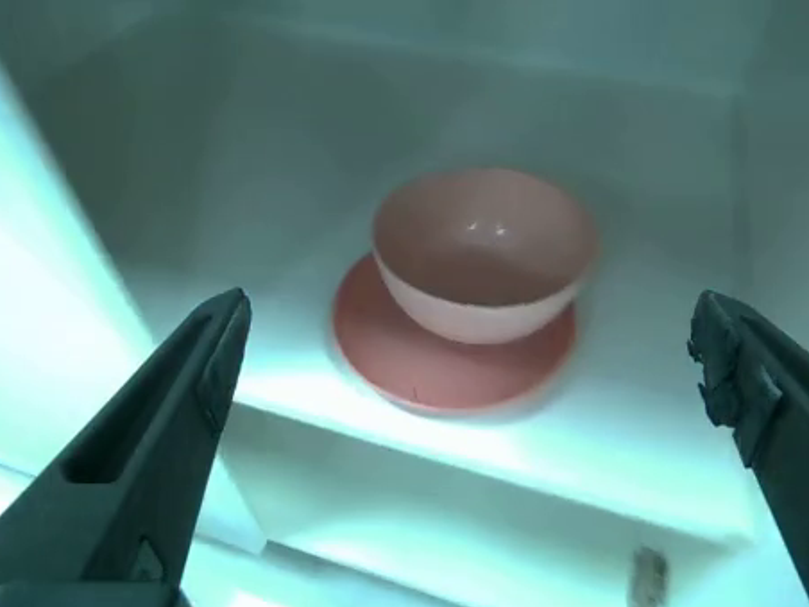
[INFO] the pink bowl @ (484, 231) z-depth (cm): 42.5
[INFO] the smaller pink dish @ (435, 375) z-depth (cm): 38.1
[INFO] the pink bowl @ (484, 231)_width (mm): 142
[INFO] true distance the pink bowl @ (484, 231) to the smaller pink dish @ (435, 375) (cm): 11.5
